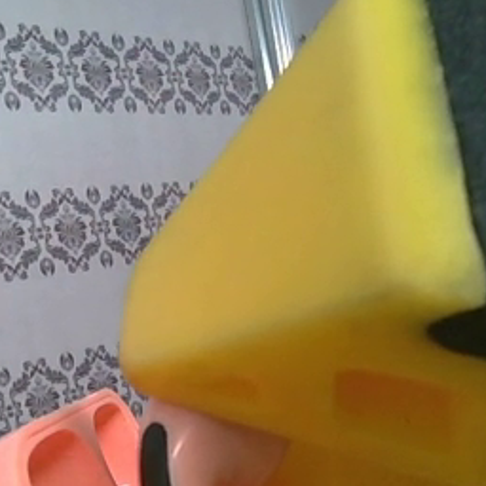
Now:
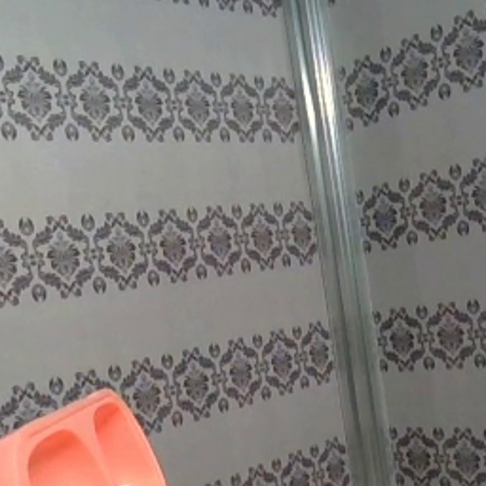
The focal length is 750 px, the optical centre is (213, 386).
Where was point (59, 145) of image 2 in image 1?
[62, 116]
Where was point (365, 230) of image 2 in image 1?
hidden
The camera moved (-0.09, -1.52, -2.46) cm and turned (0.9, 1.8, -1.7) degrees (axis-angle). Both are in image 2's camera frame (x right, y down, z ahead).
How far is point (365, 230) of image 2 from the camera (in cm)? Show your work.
In image 1: hidden, so can't triangulate
Depth ≈ 83.0 cm
